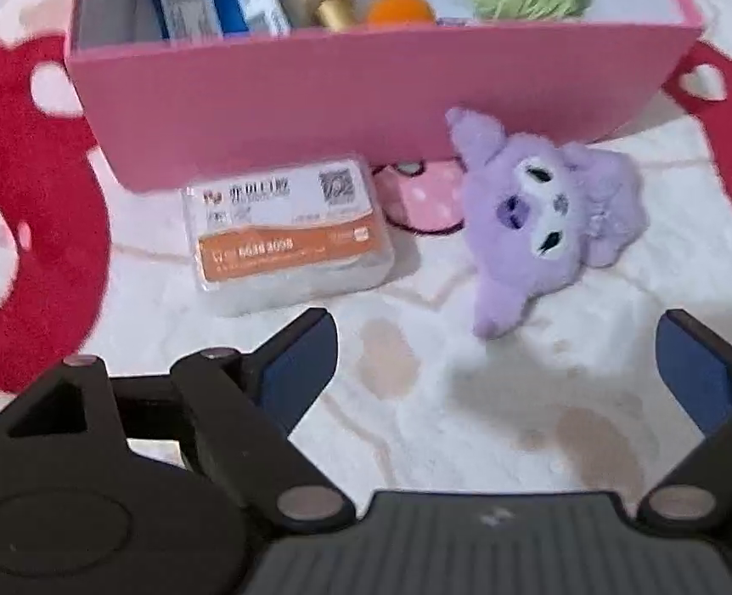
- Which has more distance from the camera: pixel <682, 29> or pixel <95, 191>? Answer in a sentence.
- Given pixel <95, 191> and pixel <682, 29>, the farther one from the lens is pixel <95, 191>.
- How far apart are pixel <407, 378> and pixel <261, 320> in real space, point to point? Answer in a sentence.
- The 3D distance between pixel <407, 378> and pixel <261, 320> comes to 7.1 centimeters.
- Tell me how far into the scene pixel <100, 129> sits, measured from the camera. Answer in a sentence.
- Pixel <100, 129> has a depth from the camera of 24.5 centimeters.
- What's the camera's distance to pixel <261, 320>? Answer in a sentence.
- The depth at pixel <261, 320> is 29.0 centimeters.
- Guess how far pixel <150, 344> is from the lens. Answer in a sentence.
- The z-distance from the camera to pixel <150, 344> is 27.7 centimeters.
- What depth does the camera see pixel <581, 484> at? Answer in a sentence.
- The distance from the camera to pixel <581, 484> is 27.2 centimeters.
